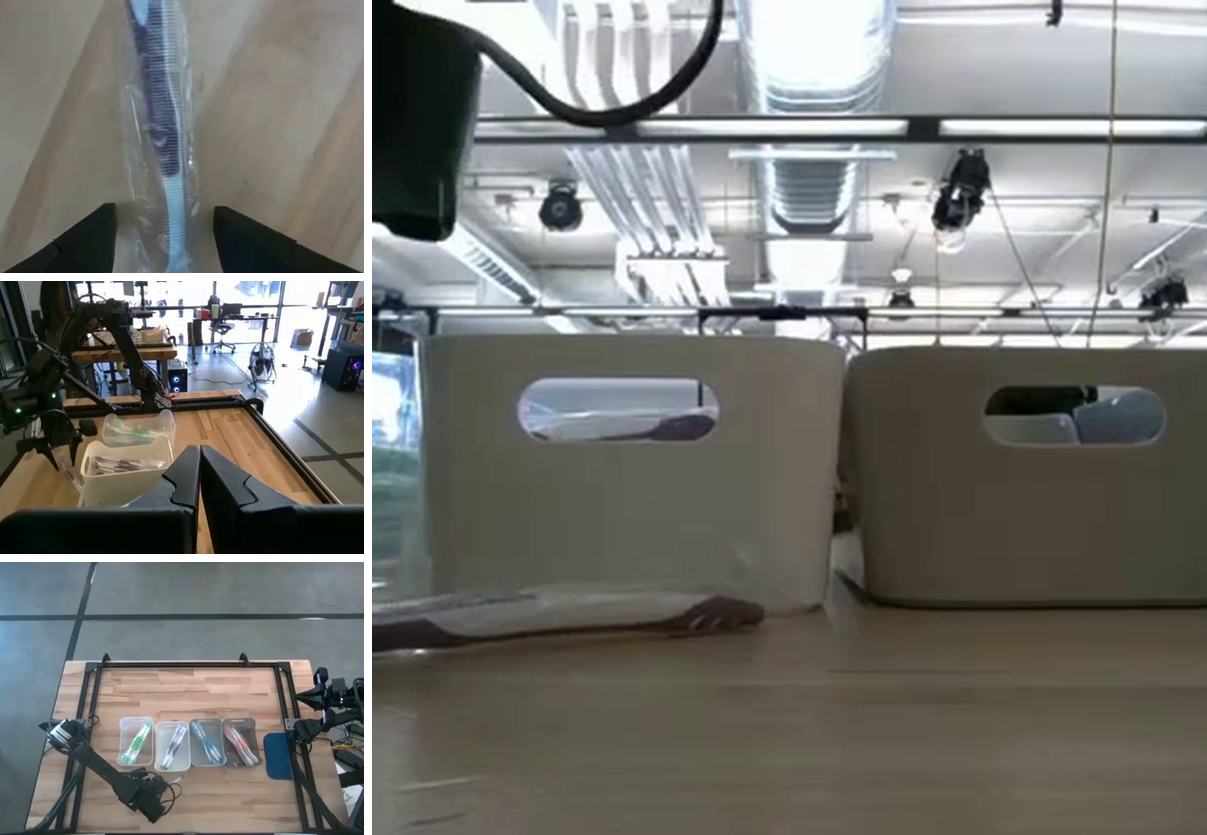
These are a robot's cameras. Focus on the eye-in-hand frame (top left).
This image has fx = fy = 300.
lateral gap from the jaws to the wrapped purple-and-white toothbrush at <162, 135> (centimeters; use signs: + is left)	0.2
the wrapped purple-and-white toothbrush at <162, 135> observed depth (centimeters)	10.1
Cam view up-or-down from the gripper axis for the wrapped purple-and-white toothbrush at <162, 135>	up
